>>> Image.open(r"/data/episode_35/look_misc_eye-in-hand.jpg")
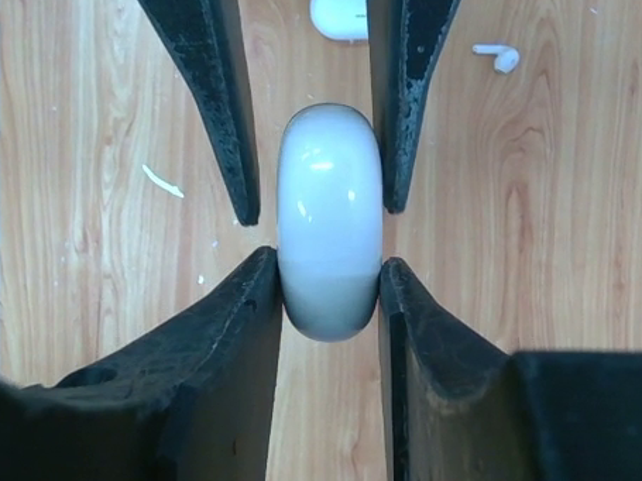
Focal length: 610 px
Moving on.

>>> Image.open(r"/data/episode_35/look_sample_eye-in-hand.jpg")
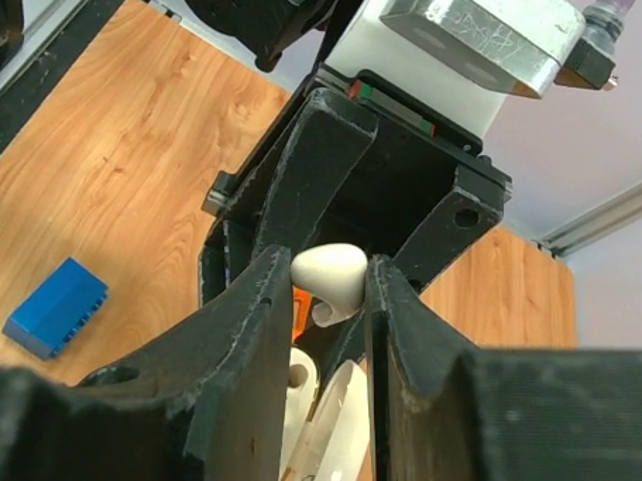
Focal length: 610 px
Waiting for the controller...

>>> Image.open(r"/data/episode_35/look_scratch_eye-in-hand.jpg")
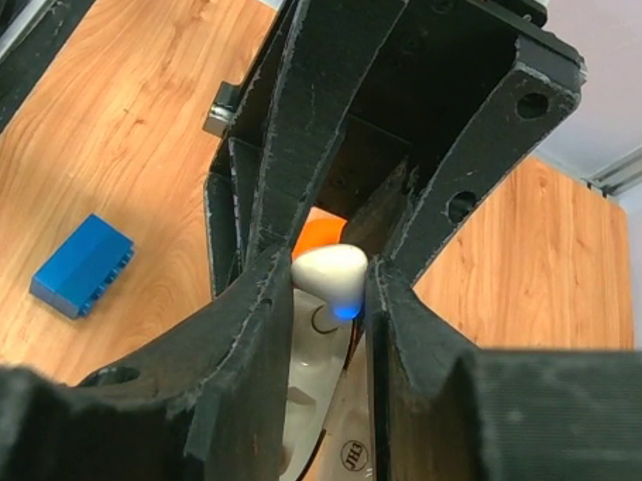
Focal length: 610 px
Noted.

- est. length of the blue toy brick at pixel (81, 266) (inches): 2.8
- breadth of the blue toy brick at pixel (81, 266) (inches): 1.8
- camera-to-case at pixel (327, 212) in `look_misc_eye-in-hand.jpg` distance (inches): 4.8
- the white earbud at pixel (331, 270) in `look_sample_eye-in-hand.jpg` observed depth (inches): 5.3
